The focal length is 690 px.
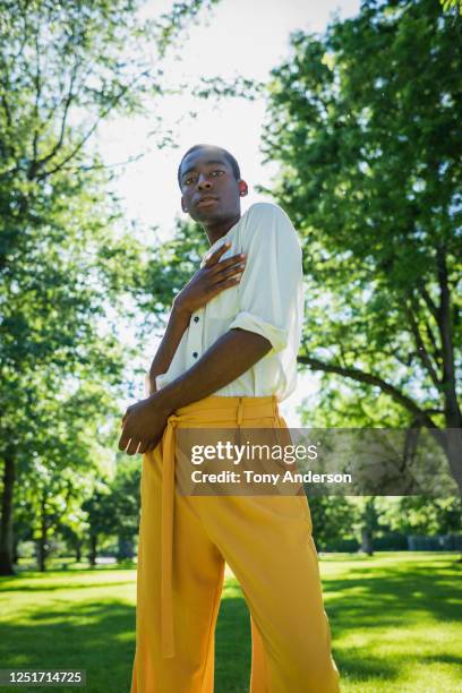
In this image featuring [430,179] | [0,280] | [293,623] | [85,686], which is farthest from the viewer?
[0,280]

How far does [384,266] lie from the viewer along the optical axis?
13.7 meters

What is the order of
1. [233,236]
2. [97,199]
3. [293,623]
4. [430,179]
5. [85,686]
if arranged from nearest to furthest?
1. [293,623]
2. [233,236]
3. [85,686]
4. [430,179]
5. [97,199]

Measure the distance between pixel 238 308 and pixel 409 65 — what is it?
10784 millimetres

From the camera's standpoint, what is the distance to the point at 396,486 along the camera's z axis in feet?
63.2

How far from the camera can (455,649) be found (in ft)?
22.6

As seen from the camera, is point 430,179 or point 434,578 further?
point 434,578

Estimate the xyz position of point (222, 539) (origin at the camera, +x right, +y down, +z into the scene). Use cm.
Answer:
(-2, 57, 202)

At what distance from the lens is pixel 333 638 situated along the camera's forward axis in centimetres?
789

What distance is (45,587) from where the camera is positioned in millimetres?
17594

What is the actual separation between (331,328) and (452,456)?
17.8 feet

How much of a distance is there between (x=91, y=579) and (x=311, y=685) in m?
21.0

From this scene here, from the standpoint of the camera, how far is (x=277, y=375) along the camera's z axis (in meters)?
2.22

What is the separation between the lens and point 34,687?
18.1 feet

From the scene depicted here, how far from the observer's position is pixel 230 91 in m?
16.2

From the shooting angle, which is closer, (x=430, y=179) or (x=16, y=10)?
(x=430, y=179)

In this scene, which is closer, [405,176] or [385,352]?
[405,176]

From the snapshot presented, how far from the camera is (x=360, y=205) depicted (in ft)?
43.7

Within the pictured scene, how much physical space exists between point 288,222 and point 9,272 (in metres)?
12.6

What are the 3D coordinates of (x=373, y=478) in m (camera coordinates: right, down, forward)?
(3.63, 3.37, 17.58)

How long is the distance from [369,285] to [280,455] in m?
15.5

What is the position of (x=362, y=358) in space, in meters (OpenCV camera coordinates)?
(3.78, 0.34, 19.70)

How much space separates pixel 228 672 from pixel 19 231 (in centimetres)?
1016
